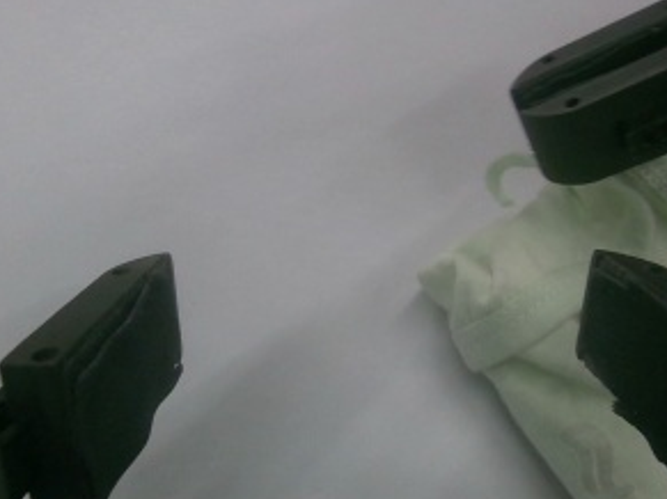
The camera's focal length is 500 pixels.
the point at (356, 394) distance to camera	135 mm
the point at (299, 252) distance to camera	160 mm
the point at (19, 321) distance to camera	130 mm
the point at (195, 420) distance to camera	124 mm
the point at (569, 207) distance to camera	128 mm
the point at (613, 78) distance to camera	112 mm
